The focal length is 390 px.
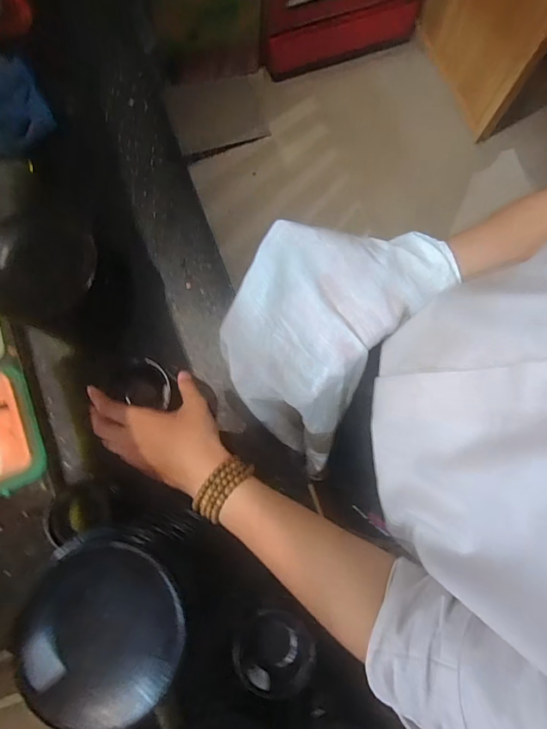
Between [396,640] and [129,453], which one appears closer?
[396,640]

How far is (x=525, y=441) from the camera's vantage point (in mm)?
231

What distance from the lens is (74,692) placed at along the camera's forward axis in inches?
12.28

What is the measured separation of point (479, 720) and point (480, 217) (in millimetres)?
1852

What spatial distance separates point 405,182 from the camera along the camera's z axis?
5.771 ft

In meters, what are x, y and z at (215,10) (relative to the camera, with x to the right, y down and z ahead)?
(-0.215, -1.311, 1.444)

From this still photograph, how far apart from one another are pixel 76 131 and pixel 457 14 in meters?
1.647

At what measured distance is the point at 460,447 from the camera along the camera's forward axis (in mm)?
288

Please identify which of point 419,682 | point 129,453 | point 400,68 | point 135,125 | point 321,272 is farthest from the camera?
point 400,68

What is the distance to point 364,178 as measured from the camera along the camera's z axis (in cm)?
174.8

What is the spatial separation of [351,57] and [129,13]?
90.6 centimetres

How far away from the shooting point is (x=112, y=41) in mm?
1490

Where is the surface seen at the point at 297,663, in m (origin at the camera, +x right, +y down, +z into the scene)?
(0.025, 0.312, 0.407)

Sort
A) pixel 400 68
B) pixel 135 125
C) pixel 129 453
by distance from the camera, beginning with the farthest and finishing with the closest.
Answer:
pixel 400 68
pixel 135 125
pixel 129 453

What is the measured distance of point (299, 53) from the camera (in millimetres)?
1651

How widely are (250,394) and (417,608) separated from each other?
22.0 cm

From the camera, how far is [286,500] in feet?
1.196

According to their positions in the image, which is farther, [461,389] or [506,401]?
[461,389]

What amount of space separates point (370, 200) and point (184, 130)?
36.63 inches

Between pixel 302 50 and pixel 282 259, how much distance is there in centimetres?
177.2

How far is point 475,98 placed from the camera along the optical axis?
1.644m

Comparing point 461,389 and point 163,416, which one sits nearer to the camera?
point 461,389

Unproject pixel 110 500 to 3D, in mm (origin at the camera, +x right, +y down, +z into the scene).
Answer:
(-199, 165, 474)
